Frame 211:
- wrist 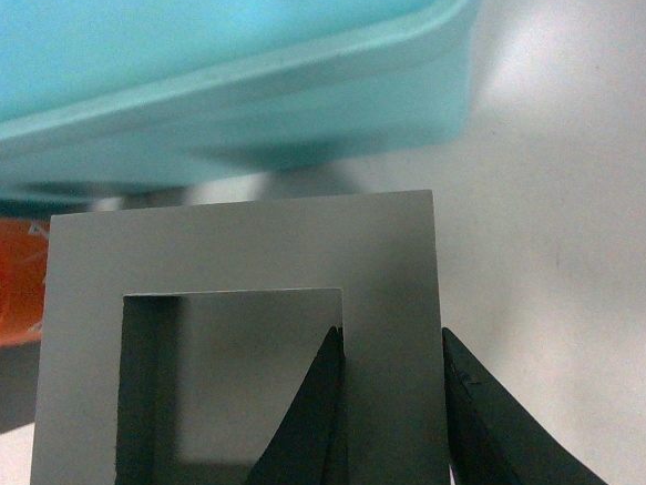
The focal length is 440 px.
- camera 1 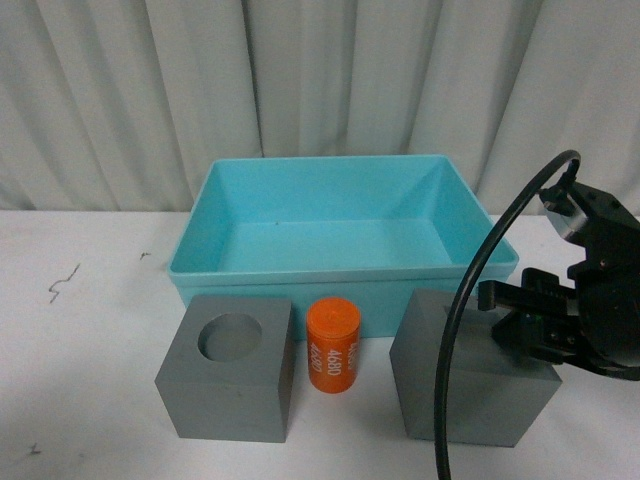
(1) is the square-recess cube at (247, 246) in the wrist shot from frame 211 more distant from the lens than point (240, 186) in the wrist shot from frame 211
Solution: No.
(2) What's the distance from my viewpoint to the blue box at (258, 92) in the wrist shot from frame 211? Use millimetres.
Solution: 102mm.
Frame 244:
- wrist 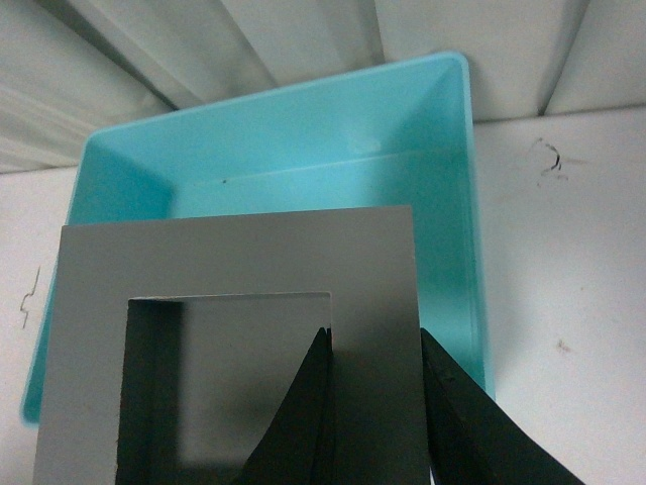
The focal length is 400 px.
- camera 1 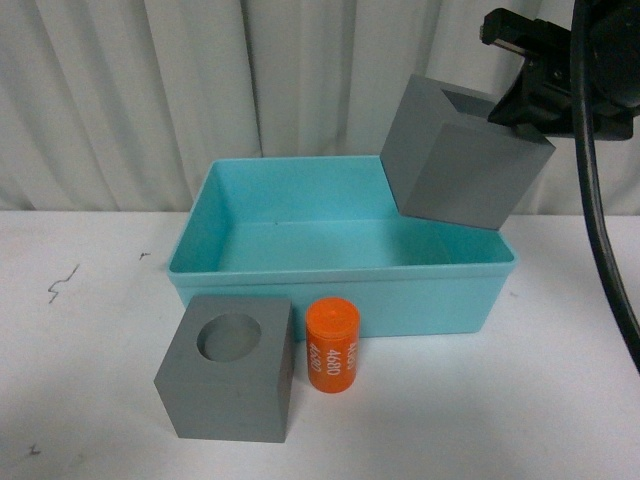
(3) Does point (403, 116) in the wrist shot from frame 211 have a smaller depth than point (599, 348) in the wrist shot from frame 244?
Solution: Yes.
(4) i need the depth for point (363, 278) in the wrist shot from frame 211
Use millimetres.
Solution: 90mm.
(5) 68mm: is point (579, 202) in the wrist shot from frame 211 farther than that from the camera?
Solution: Yes.
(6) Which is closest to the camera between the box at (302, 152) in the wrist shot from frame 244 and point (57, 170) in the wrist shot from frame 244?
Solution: The box at (302, 152) in the wrist shot from frame 244.
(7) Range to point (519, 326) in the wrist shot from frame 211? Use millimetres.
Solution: 167mm.
